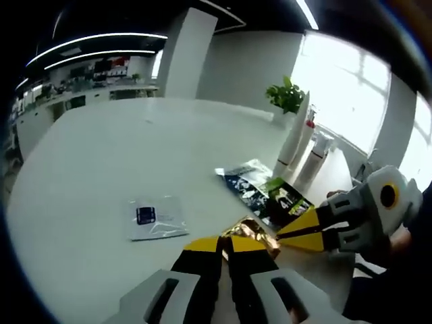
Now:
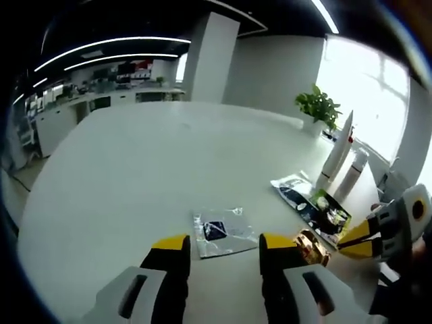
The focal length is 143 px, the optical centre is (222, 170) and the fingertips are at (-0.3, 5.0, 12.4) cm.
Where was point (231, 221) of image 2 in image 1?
[164, 207]
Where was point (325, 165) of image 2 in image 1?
[281, 152]
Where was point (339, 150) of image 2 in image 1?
[295, 135]
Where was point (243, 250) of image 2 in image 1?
[174, 235]
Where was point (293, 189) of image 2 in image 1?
[242, 177]
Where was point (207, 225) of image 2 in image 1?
[140, 210]
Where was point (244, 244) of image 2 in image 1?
[173, 229]
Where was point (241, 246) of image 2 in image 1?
[170, 231]
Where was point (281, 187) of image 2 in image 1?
[227, 175]
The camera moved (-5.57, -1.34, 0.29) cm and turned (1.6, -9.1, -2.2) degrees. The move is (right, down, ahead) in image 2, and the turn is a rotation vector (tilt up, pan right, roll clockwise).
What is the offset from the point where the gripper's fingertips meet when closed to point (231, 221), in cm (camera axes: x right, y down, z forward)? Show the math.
Same point in image 1: (164, 207)
Lens distortion: too large to triangulate
Depth by eye ~ 16.2 cm
Right of the camera ~ 1.1 cm
Down from the camera ~ 6.0 cm
Offset = (right, down, depth) - fingertips = (1.1, 6.0, 16.2) - (-0.3, 5.0, 12.4) = (1.4, 1.0, 3.8) cm
Between the fingers? no
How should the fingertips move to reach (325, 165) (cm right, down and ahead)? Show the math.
Same point in image 1: (281, 152)
Lens distortion: too large to triangulate
Depth by eye ~ 24.6 cm
Right of the camera ~ 21.6 cm
Down from the camera ~ -0.9 cm
Offset = (right, down, depth) - fingertips = (21.6, -0.9, 24.6) - (-0.3, 5.0, 12.4) = (21.9, -5.9, 12.2) cm
Between the fingers? no
